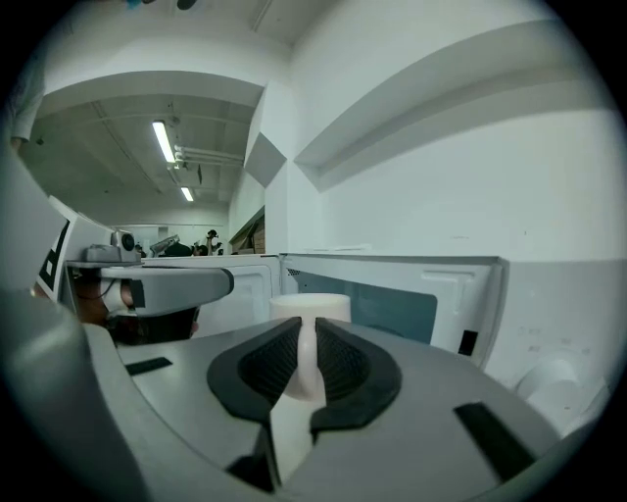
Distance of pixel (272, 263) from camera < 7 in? No
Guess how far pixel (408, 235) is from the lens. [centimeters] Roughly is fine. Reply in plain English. Relative to the camera, pixel (408, 235) sits at a depth of 42 cm.
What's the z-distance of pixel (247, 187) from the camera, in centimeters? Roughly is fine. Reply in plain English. Along the camera's viewing axis, pixel (247, 187) is 205 cm out.
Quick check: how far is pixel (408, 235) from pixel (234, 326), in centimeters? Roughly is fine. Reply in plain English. The straight-line distance between pixel (408, 235) and pixel (234, 326) is 54 cm.
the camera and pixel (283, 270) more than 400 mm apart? No
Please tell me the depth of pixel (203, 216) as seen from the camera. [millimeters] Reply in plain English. The range from the camera to pixel (203, 216) is 4396 mm.
